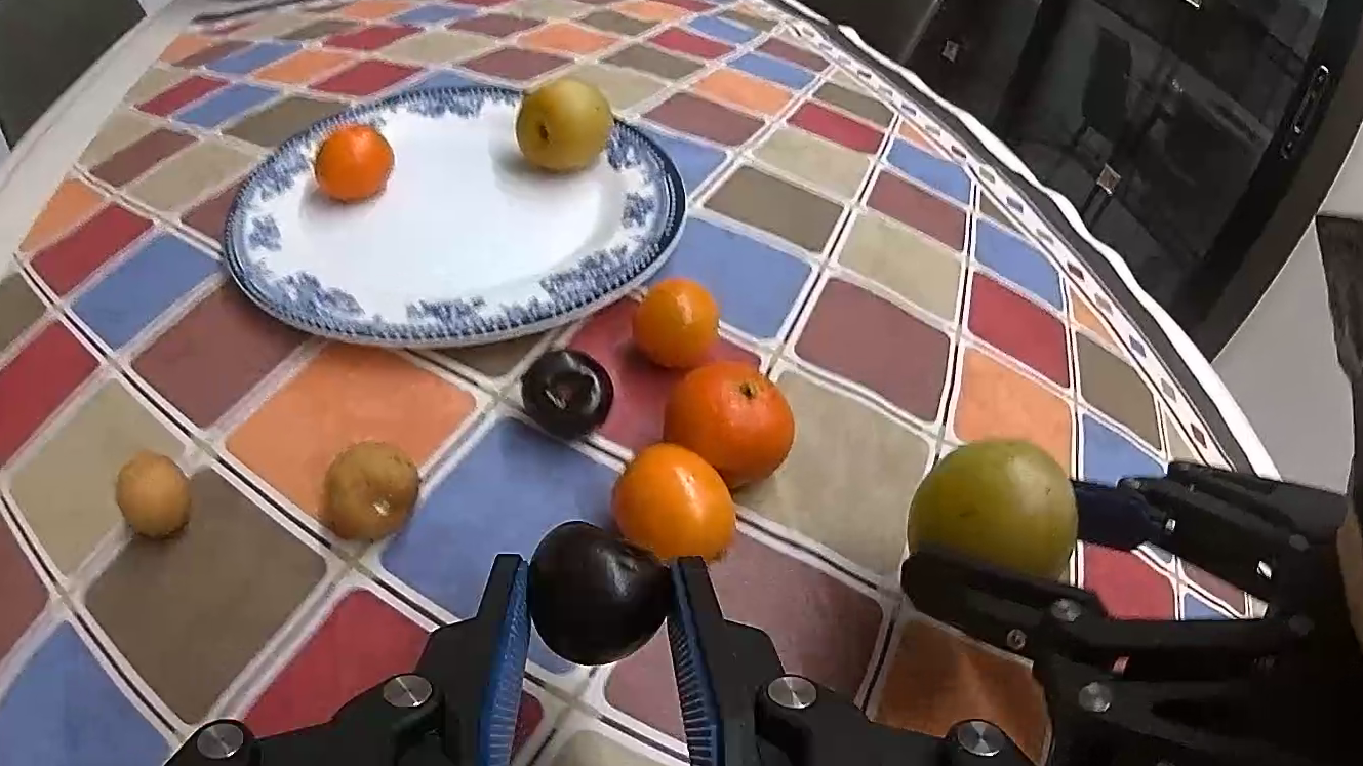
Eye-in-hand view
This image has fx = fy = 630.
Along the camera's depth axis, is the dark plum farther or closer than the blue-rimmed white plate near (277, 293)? Closer
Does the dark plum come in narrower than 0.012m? No
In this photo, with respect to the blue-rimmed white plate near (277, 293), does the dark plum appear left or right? Right
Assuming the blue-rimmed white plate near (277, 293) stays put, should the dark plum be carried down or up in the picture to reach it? Up
